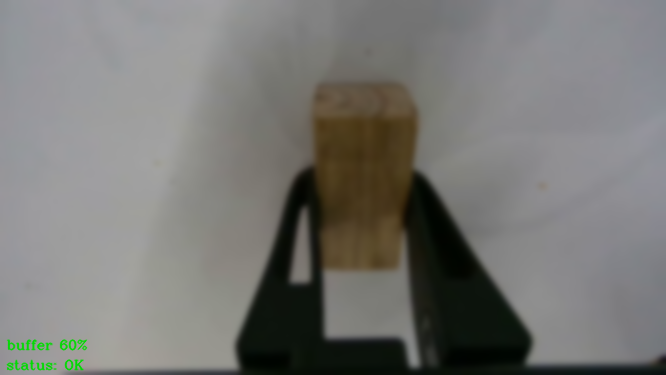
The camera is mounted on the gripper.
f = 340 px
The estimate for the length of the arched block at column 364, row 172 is 2.6 in.
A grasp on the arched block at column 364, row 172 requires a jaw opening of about 1.1 in.
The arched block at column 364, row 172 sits 3.9 in from the camera.
